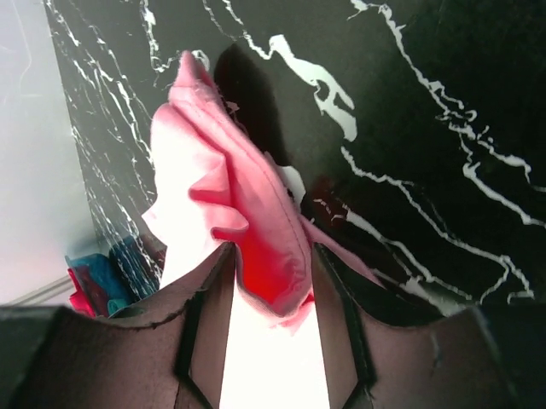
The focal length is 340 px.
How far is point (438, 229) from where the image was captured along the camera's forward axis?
108mm

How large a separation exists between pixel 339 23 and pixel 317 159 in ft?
0.165

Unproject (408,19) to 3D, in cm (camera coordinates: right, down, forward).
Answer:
(3.6, -5.1, 9.0)

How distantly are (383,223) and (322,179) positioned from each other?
0.031m

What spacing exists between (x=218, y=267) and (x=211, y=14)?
11.6 cm

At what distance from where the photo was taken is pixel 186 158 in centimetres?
16.4

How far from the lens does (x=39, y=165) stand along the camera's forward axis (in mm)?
526

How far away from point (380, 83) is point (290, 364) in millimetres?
172

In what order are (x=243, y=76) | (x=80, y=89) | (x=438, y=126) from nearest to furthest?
(x=438, y=126) → (x=243, y=76) → (x=80, y=89)

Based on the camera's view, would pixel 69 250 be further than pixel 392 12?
Yes

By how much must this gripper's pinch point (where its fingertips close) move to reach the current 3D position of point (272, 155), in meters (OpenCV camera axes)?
(0.000, -0.044, 0.009)

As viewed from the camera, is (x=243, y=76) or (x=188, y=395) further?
(x=243, y=76)

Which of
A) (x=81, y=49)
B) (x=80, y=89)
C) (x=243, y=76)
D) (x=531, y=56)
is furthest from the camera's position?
(x=80, y=89)

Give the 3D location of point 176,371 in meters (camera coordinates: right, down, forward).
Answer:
(-0.020, 0.032, 0.065)

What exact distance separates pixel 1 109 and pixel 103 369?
514 mm

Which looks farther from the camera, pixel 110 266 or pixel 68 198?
pixel 110 266

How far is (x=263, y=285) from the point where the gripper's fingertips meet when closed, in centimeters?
1.9

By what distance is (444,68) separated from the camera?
88 millimetres

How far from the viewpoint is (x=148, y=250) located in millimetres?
439

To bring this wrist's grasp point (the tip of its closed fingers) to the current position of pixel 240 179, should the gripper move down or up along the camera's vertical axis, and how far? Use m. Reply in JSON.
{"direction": "up", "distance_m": 0.033}

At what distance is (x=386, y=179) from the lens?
0.379 ft

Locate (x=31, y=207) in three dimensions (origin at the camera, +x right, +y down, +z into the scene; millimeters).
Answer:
(-439, -1, 593)

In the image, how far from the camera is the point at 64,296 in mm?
888

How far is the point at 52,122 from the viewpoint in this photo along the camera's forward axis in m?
0.477

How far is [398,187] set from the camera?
0.371 feet

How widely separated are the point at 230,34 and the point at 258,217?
0.275ft

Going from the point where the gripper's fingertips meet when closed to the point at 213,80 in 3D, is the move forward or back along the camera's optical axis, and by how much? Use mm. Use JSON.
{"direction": "forward", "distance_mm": 21}
